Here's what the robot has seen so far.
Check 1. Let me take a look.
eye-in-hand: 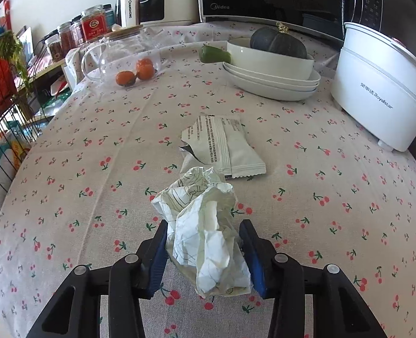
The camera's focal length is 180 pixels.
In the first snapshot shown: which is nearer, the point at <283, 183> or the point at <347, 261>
The point at <347, 261> is nearer.
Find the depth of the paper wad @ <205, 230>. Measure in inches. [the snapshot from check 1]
3 in, roughly.
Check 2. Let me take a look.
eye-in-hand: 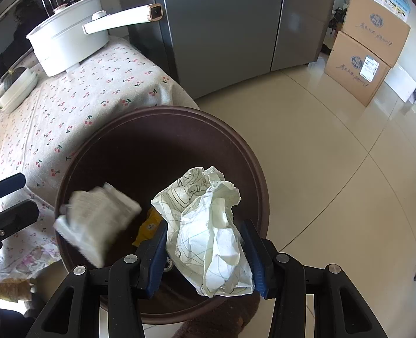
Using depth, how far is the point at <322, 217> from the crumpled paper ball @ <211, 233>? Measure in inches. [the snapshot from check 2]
roughly 19 in
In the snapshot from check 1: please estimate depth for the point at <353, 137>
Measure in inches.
Maybe 8 in.
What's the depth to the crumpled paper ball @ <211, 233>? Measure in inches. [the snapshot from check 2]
Approximately 3 in.
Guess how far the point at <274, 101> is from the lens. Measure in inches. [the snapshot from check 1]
It's 10 in away.
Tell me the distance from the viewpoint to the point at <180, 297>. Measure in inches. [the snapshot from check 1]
About 4 in from the camera.
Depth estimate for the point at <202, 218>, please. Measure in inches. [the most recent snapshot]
Roughly 4 in.
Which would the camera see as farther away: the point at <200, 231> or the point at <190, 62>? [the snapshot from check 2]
Farther: the point at <190, 62>
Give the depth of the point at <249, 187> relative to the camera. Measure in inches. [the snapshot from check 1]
It's about 6 in away.
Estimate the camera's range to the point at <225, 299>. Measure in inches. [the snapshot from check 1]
I'd say 4 in.
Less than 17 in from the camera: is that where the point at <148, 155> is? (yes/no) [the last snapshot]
yes
